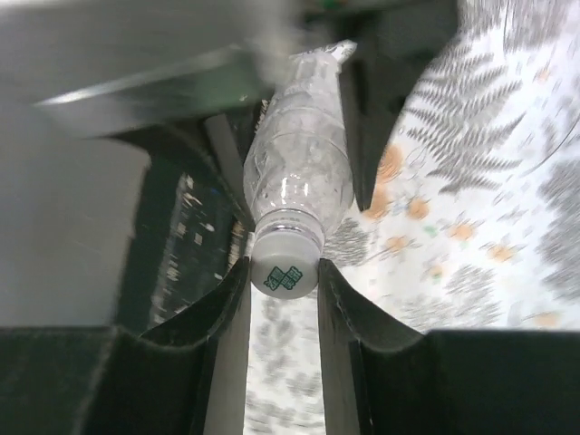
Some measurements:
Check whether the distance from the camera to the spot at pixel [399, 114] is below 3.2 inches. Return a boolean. False
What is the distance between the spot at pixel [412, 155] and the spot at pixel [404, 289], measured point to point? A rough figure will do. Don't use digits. Five inches.
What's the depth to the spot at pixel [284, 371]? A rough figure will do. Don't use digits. Thirteen inches.
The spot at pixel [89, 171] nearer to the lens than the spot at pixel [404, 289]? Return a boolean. False
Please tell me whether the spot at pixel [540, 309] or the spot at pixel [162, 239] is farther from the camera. The spot at pixel [162, 239].
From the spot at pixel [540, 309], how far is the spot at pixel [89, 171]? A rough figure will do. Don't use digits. Nineteen inches.
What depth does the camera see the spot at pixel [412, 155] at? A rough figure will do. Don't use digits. Thirteen inches.
